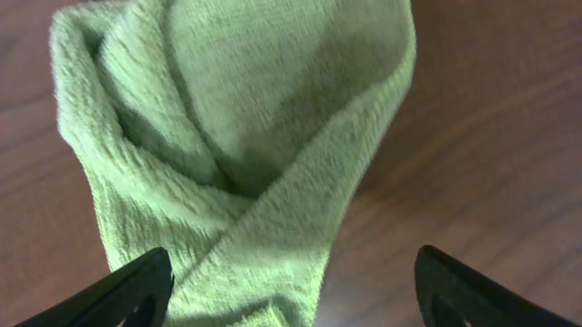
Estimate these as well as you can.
The distance between the lens and the point at column 526, row 227 is 4.9 inches.
The camera depth at the point at column 270, row 214 is 4.3 inches.
The range from the camera to the point at column 163, row 143 is 4.8 inches.
The point at column 77, row 62 is at a depth of 4.5 inches.
A straight line from the point at column 77, row 62 to the point at column 291, row 25 would be 3.4 inches long.
